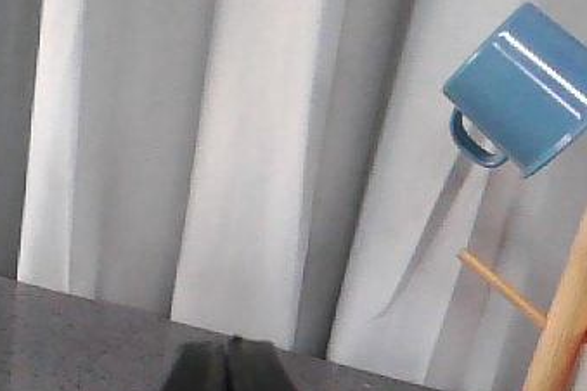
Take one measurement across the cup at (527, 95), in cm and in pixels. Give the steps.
True size: about 6.6 cm
Opposite edges: (479, 47), (572, 140)
Size in the image = sqrt((572 - 479)^2 + (140 - 47)^2) = 132 px
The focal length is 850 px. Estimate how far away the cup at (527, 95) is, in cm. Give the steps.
Depth = focal length * true size / size in the image = 850 * 6.6 / 132 = 42.5 cm
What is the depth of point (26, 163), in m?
0.715
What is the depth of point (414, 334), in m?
0.653
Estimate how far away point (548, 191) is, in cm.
60.4
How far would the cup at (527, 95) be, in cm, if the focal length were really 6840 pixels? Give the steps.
Depth = focal length * true size / size in the image = 6840 * 6.6 / 132 = 342.0 cm
